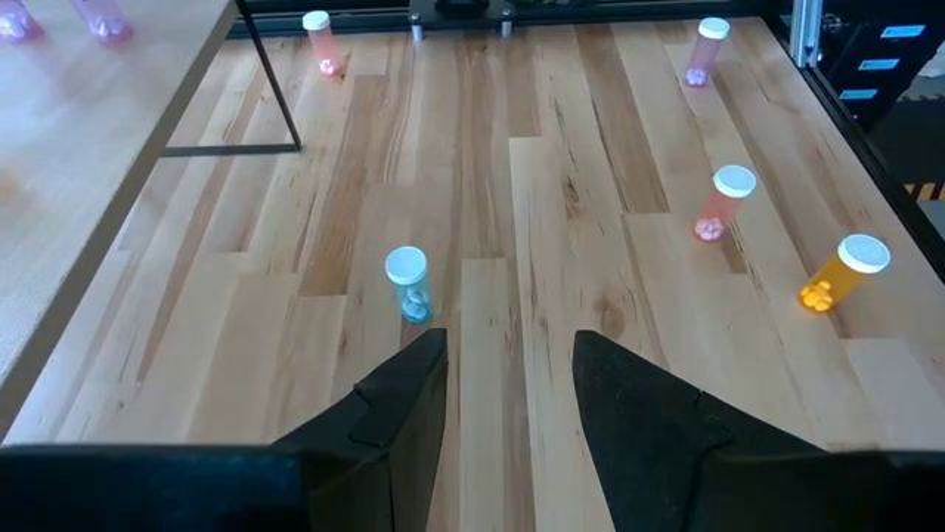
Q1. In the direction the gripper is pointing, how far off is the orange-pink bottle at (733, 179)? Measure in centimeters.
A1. The along-axis distance from the fingertips to the orange-pink bottle at (733, 179) works out to 24.6 centimeters.

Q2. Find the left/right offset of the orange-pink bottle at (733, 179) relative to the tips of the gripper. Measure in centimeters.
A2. The left/right gap between the gripper fingers and the orange-pink bottle at (733, 179) measures 17.3 centimeters to the right.

